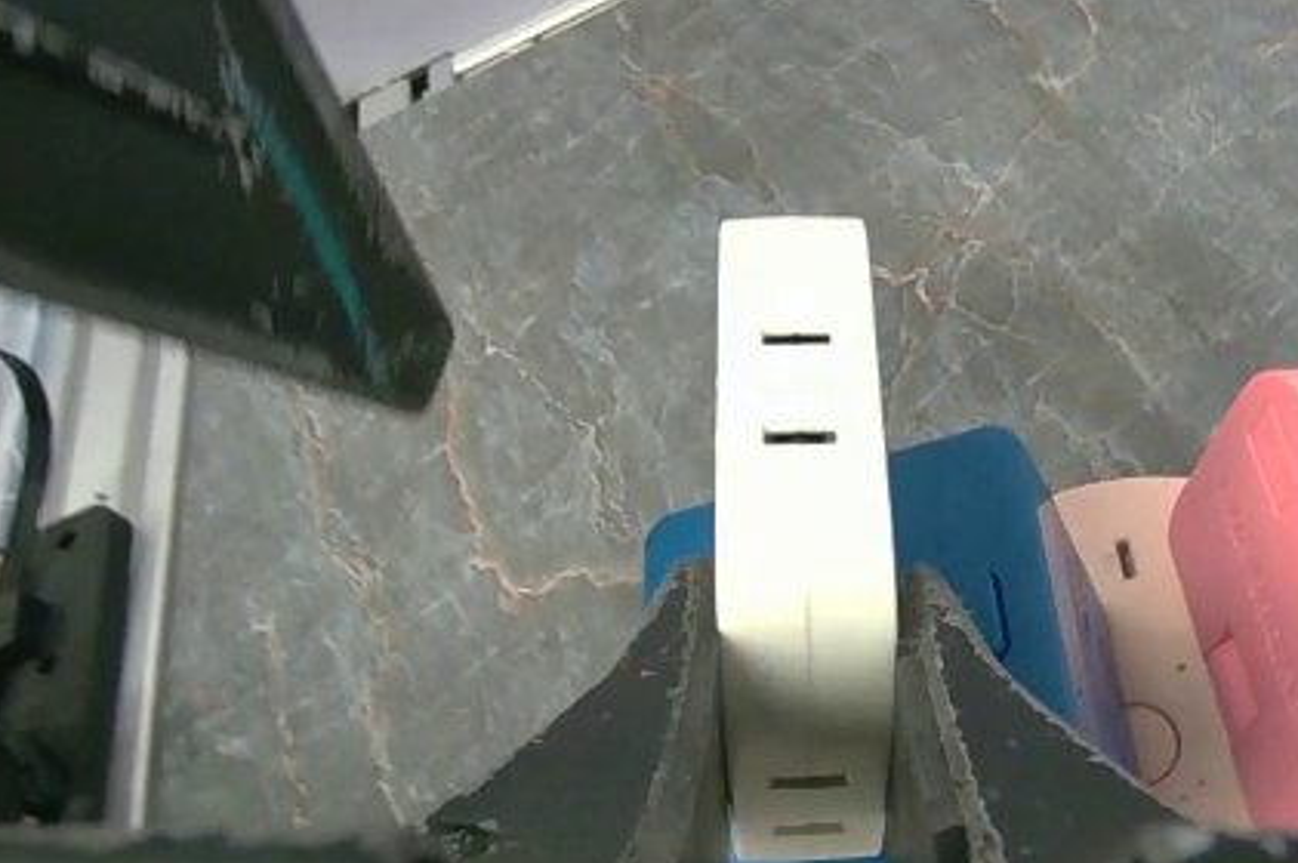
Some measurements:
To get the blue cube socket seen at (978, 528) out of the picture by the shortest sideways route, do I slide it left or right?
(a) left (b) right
b
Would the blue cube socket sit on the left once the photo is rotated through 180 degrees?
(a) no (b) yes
b
